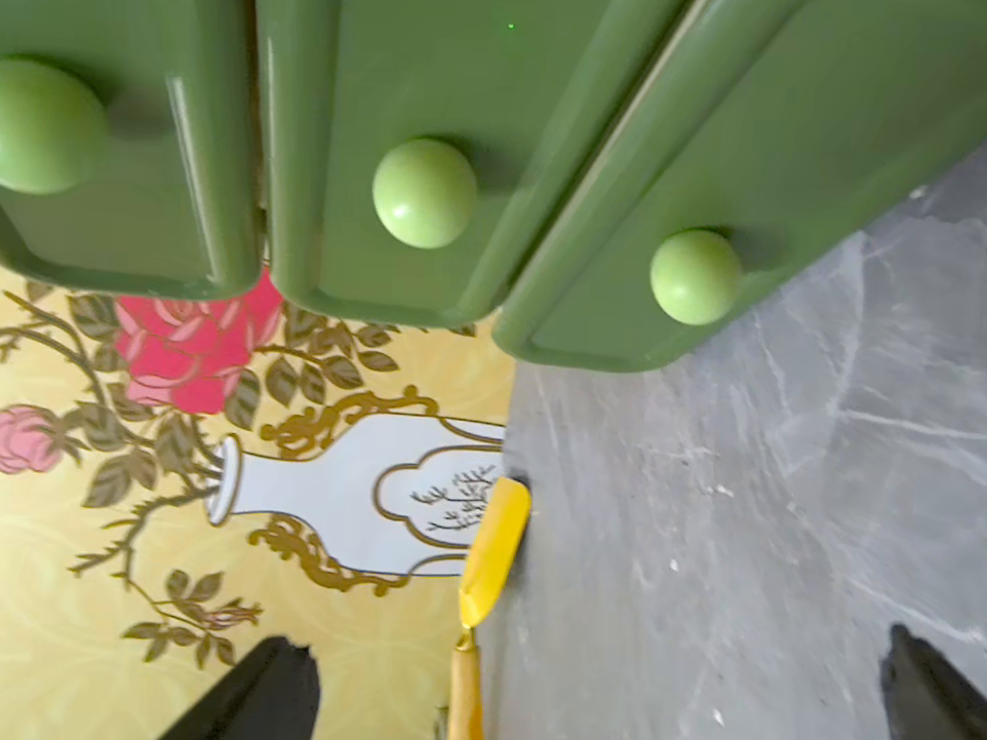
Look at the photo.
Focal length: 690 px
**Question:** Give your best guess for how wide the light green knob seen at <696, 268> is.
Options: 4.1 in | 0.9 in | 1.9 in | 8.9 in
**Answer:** 0.9 in

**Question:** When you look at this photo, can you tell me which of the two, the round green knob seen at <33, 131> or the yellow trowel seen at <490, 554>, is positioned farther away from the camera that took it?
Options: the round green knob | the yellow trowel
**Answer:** the yellow trowel

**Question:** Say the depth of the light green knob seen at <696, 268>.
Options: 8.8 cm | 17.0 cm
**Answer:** 17.0 cm

